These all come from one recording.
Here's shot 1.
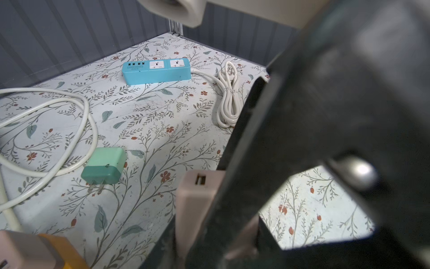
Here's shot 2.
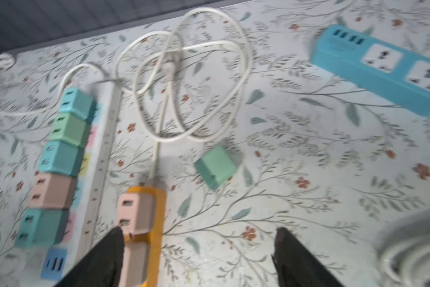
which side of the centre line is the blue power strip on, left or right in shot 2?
right
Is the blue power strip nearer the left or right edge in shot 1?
left
